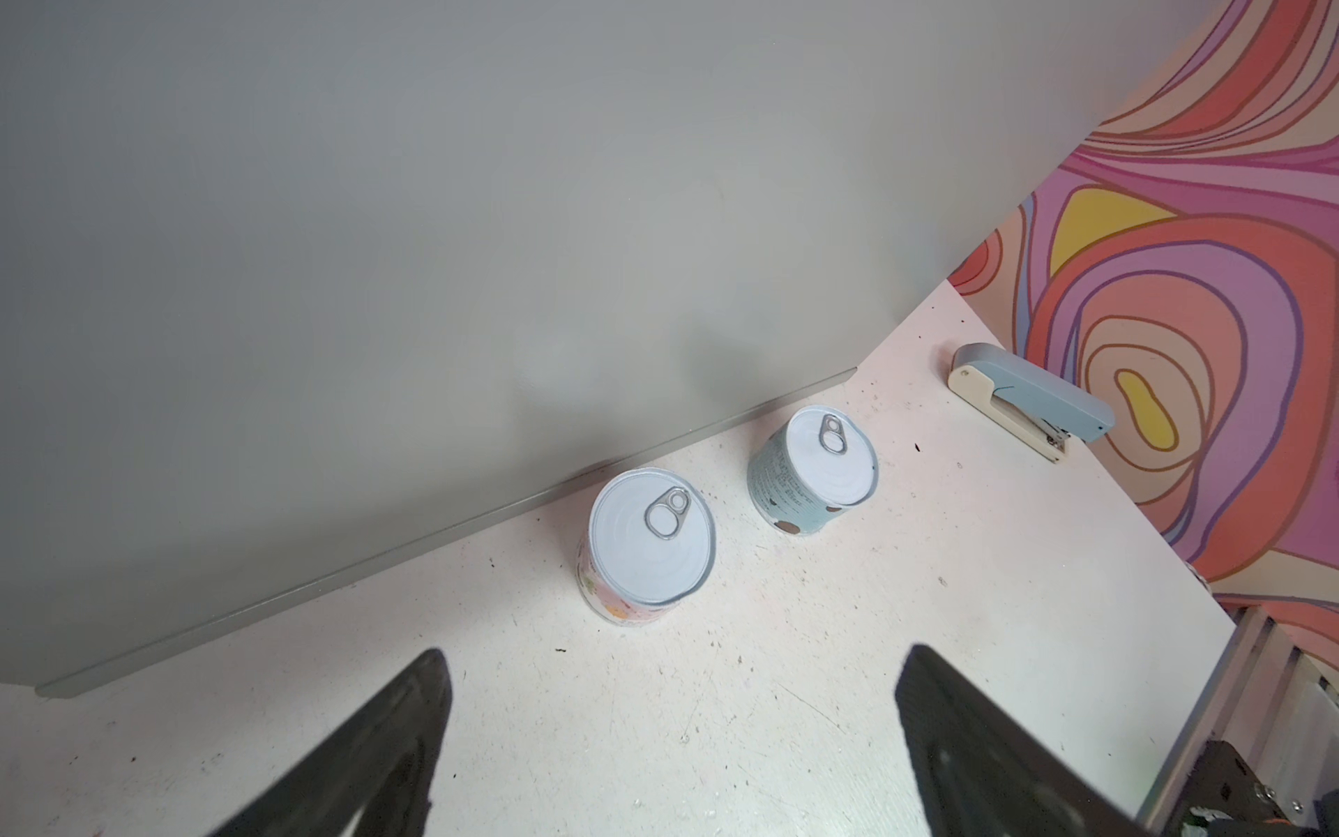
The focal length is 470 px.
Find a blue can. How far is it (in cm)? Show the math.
Pixel: (811, 468)
Opposite edges: (765, 518), (859, 429)
Size in pixels = √((859 − 765)² + (518 − 429)²) = 129 px
Actual size ≈ 9.4 cm
Distance from the camera = focal length × actual size / size in pixels = 470 × 9.4 / 129 = 34.2 cm
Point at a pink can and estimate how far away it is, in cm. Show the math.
Pixel: (649, 543)
Opposite edges: (587, 529), (712, 569)
Size in pixels = √((712 − 587)² + (569 − 529)²) = 131 px
Actual size ≈ 7.3 cm
Distance from the camera = focal length × actual size / size in pixels = 470 × 7.3 / 131 = 26.2 cm
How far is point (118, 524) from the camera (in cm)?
14.2
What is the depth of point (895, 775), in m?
0.300
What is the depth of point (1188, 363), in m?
0.498
